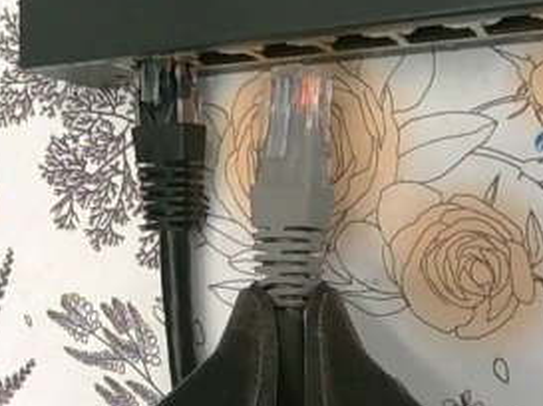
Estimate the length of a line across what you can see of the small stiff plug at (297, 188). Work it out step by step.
Physical size ≈ 1.4 cm
Opposite edges: (253, 188), (331, 188)
Size in the image = 331 − 253 = 78 px
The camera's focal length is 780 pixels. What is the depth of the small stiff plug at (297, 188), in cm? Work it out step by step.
Distance from the camera = focal length × physical size / size in the image = 780 × 1.4 / 78 = 14.0 cm
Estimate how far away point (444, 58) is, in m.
0.151
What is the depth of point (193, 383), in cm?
9.7
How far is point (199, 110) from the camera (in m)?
0.169
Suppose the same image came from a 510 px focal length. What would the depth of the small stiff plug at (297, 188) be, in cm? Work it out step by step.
Distance from the camera = focal length × physical size / size in the image = 510 × 1.4 / 78 = 9.2 cm
